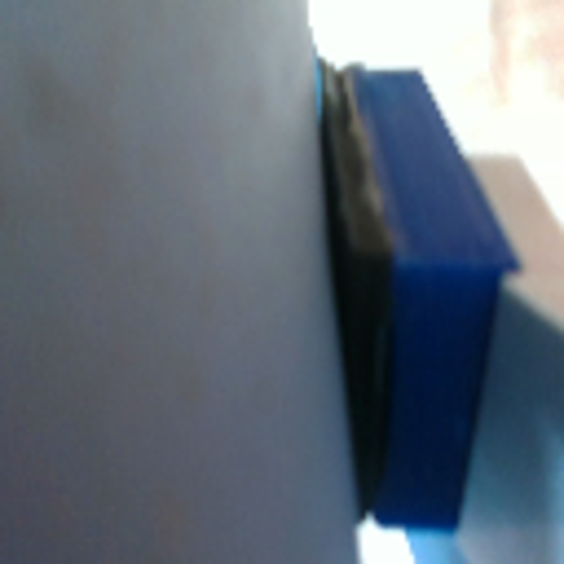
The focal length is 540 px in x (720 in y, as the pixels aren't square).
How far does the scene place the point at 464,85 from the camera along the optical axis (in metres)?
0.157

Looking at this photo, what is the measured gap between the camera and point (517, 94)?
0.157 m

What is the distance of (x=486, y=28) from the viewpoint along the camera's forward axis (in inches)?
5.83

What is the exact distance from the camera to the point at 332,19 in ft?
0.492

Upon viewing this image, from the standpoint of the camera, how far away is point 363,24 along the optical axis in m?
0.150

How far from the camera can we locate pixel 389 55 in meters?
0.154

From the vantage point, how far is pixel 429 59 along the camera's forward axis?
6.06 inches

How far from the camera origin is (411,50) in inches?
6.02

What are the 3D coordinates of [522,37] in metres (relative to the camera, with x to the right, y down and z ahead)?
(0.065, -0.049, 0.149)

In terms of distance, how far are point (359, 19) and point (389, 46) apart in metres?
0.011

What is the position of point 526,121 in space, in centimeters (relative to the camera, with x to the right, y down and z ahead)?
(7.2, -3.5, 16.1)

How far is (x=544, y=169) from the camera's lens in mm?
170

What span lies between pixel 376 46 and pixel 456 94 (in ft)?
0.086

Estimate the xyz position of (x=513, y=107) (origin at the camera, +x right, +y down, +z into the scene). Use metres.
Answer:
(0.067, -0.038, 0.160)
